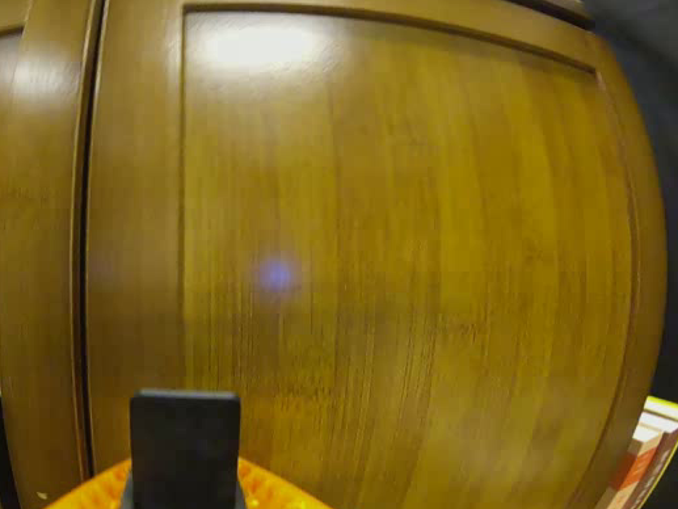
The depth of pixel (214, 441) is 0.100 m.
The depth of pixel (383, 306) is 0.145 m.
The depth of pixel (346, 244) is 0.143 m.
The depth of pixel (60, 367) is 0.110 m.
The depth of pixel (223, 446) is 0.100 m.
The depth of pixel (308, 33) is 0.145 m.
